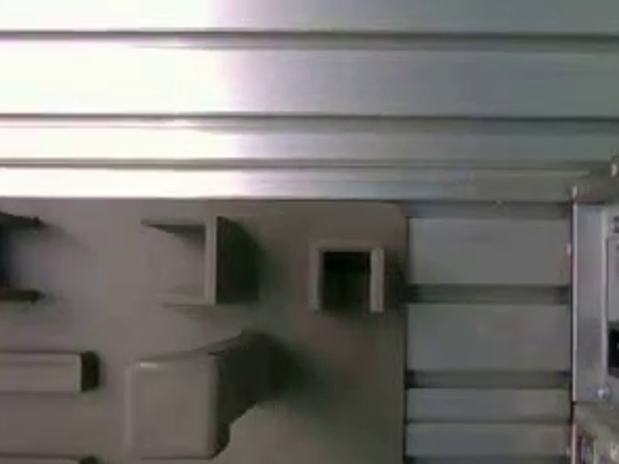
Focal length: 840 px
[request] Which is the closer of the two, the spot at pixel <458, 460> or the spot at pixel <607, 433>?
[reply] The spot at pixel <607, 433>
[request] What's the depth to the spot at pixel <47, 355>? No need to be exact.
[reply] Around 39 cm
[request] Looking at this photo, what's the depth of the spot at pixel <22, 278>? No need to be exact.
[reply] Around 40 cm
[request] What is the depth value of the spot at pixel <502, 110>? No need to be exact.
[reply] Around 39 cm
